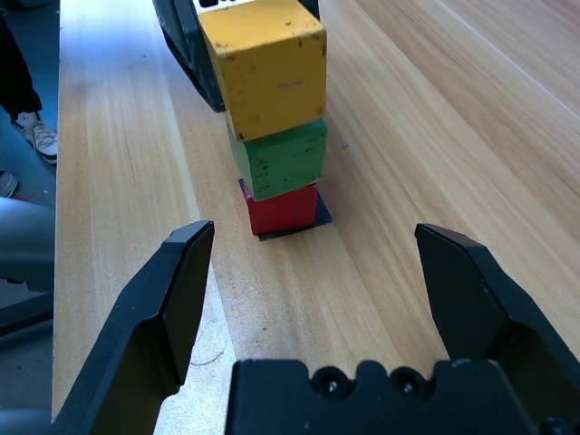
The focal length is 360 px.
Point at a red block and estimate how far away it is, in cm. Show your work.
Location: (286, 212)
Opposite edges: (248, 209), (314, 210)
Apparent size = √((314 − 248)² + (210 − 209)²) = 66 px
Physical size ≈ 4.1 cm
Distance from the camera = focal length × physical size ÷ apparent size = 360 × 4.1 ÷ 66 = 22.4 cm
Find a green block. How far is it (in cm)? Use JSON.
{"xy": [278, 163], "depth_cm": 17.2}
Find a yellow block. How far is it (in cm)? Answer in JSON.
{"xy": [266, 44], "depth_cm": 12.3}
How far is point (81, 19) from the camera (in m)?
0.39
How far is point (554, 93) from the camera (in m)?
0.30
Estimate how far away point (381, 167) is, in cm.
25.6
